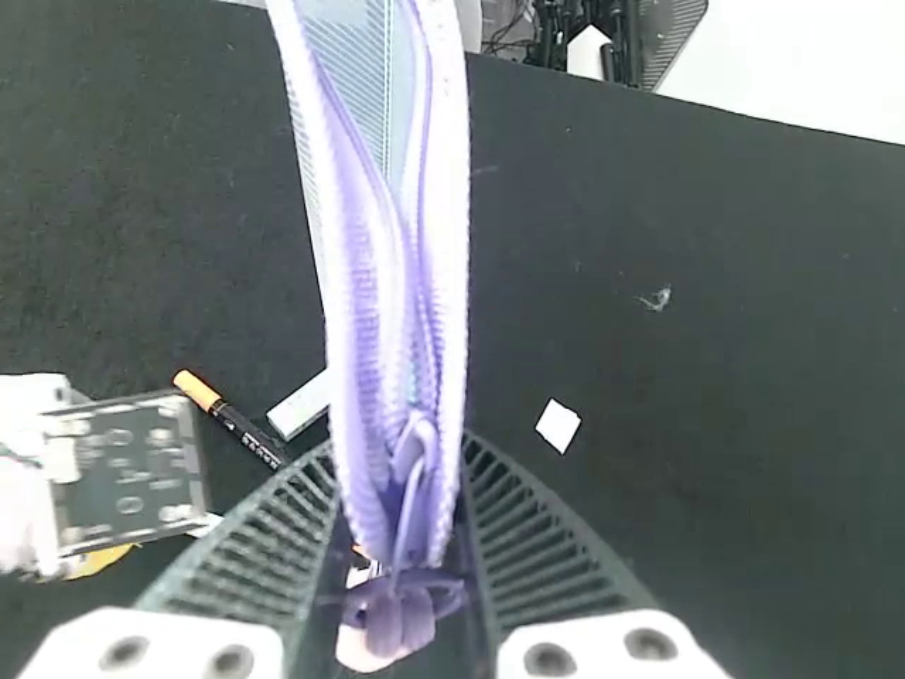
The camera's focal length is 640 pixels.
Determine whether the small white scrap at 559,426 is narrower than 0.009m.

No

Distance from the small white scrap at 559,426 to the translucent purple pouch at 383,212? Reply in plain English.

0.27m or so.

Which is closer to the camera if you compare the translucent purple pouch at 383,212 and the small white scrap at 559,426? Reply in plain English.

The translucent purple pouch, by the look of it.

